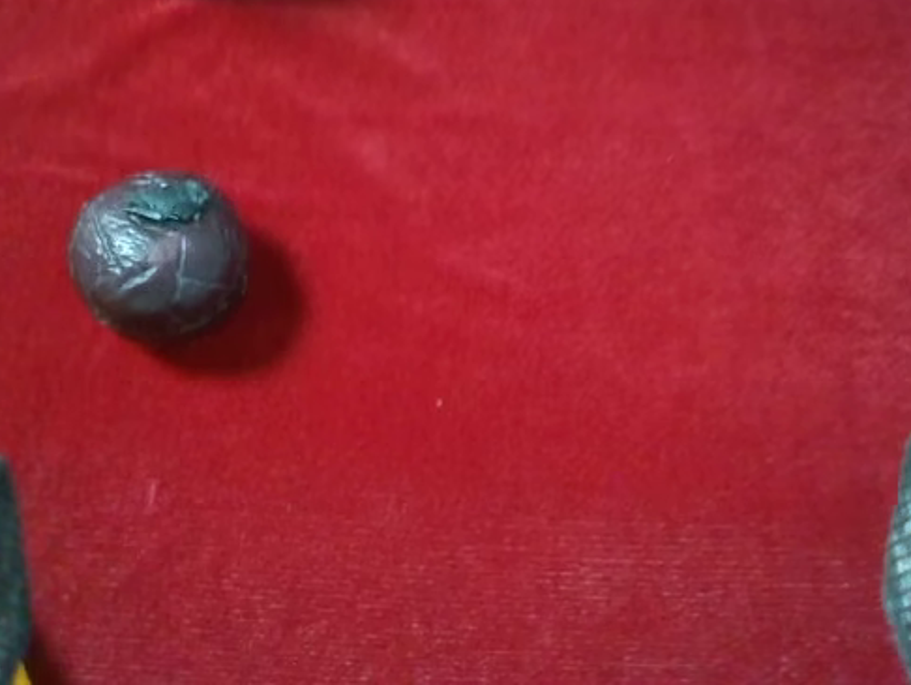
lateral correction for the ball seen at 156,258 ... left
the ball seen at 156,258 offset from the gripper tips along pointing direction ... 23.4 centimetres
